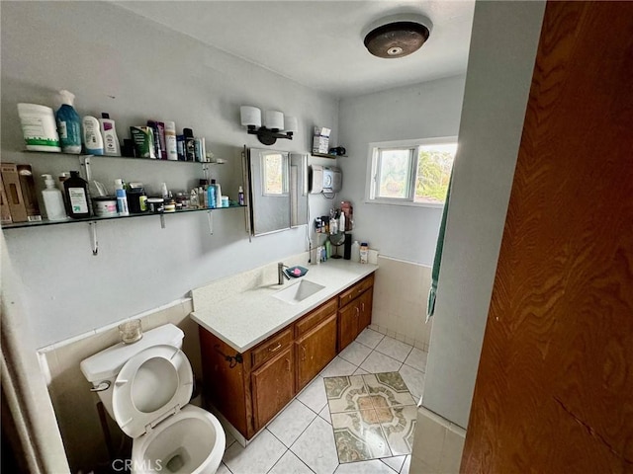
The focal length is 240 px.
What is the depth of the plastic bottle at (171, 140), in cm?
133.5
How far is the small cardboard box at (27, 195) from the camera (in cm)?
98.2
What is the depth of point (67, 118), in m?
1.017
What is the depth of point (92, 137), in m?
1.077
